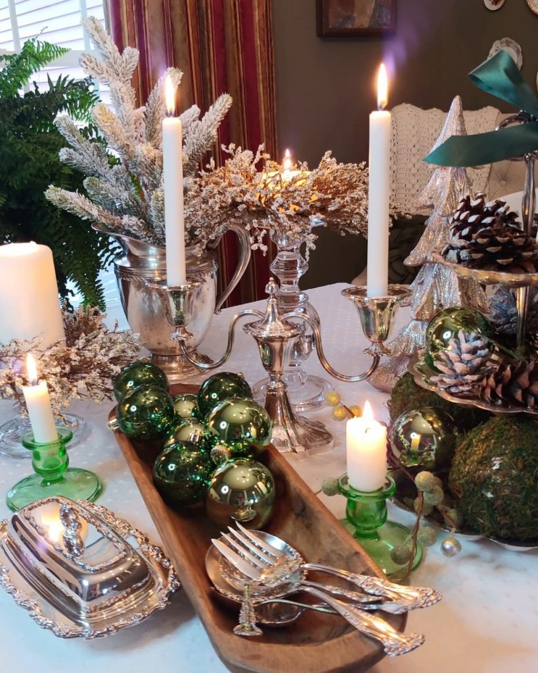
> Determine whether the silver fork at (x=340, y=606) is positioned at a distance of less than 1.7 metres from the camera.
Yes
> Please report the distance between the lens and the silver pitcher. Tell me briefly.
It's roughly 1.37 metres from the lens.
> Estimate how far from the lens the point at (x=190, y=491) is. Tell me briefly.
Roughly 1.00 metres.
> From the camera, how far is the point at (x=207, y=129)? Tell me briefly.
1.37 metres from the camera.
